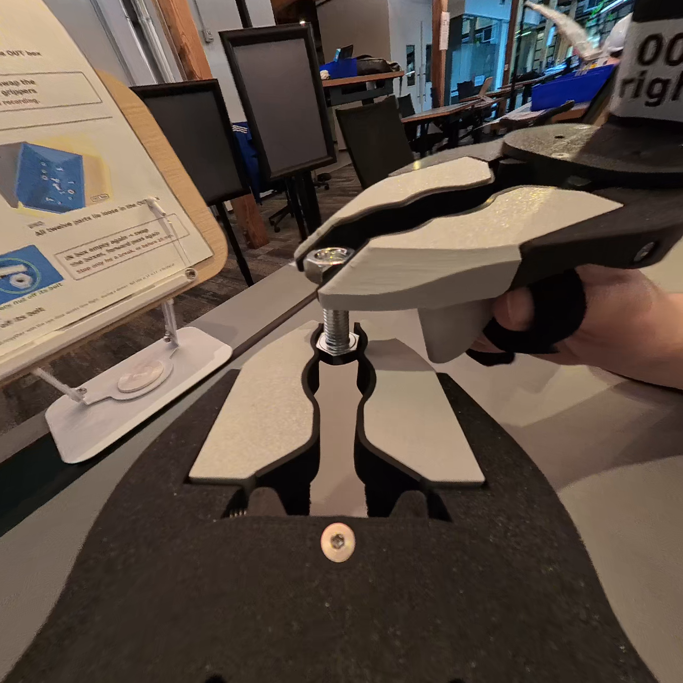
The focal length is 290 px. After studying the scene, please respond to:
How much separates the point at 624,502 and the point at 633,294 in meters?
0.190

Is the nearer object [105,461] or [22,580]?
[22,580]

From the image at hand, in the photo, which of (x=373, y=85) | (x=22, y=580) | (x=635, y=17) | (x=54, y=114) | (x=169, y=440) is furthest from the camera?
(x=373, y=85)

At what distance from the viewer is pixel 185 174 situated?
0.357 metres

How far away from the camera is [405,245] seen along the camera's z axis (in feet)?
0.265

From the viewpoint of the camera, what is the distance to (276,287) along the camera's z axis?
593 millimetres

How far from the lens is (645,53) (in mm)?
105

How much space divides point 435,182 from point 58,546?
0.405 m

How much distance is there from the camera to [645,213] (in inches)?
3.15

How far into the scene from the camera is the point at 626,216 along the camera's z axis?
80 millimetres

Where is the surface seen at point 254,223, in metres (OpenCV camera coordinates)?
(-0.900, -1.215, 2.954)

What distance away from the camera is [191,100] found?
2.710 feet

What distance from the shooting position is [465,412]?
0.266ft

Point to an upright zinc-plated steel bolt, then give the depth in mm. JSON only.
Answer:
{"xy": [336, 325], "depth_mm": 106}

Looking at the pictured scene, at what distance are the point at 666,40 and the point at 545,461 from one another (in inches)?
10.18

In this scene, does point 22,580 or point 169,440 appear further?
point 22,580

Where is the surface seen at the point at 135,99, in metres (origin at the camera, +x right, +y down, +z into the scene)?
(-0.232, -0.273, 0.323)

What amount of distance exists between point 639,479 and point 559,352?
0.165 m
